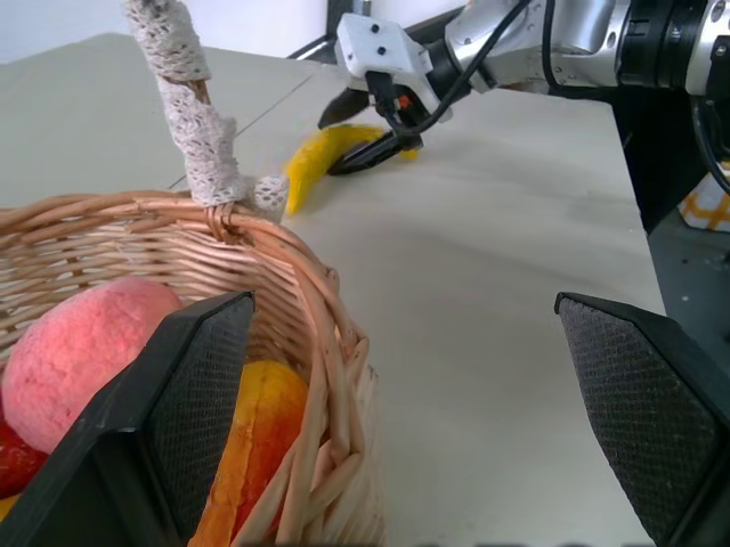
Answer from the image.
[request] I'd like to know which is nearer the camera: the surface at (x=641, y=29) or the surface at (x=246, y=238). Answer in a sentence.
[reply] Of the surface at (x=641, y=29) and the surface at (x=246, y=238), the shallower in depth is the surface at (x=246, y=238).
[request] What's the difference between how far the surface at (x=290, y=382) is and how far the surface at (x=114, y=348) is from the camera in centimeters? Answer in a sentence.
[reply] Relative to the surface at (x=114, y=348), the surface at (x=290, y=382) is further back by 3.3 centimetres.
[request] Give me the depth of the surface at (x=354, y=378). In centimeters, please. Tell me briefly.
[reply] The depth of the surface at (x=354, y=378) is 11.7 centimetres.
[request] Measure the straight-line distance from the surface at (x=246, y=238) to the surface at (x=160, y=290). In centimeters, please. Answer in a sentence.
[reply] The segment joining the surface at (x=246, y=238) and the surface at (x=160, y=290) has a length of 3.6 centimetres.
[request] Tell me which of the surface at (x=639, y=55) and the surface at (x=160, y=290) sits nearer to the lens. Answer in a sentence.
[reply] Of the two, the surface at (x=639, y=55) and the surface at (x=160, y=290), the one nearest the camera is the surface at (x=160, y=290).
